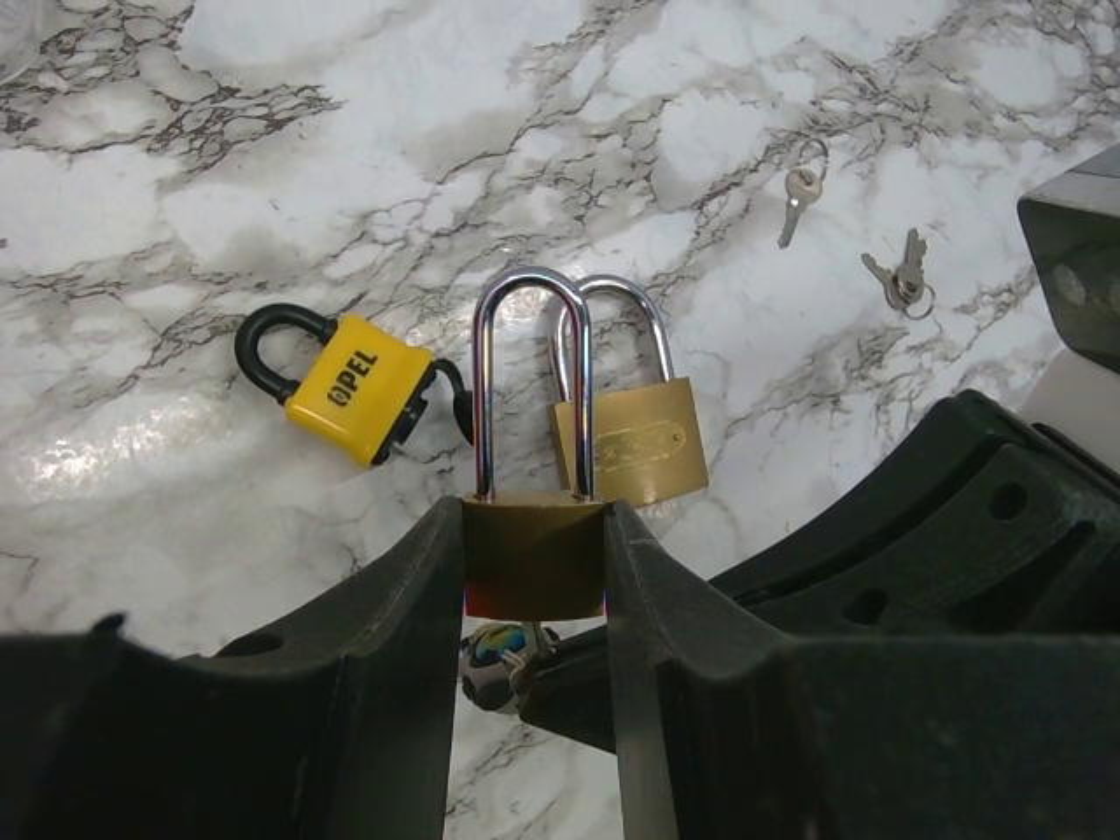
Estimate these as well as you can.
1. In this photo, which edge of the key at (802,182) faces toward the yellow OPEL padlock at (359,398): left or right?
Left
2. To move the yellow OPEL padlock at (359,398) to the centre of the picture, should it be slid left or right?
Right
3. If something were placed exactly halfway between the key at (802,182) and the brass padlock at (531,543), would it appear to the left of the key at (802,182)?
Yes
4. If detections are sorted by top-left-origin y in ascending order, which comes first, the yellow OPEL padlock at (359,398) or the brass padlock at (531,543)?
The yellow OPEL padlock
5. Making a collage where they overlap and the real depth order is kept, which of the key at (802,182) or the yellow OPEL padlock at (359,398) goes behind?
The key
